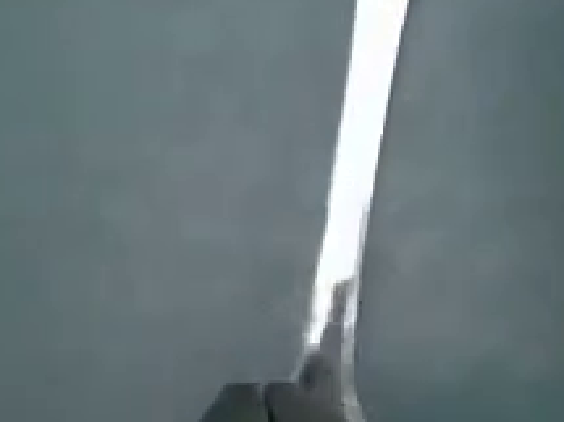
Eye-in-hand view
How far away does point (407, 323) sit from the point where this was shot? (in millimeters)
125
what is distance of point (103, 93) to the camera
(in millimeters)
139
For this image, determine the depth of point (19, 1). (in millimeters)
145
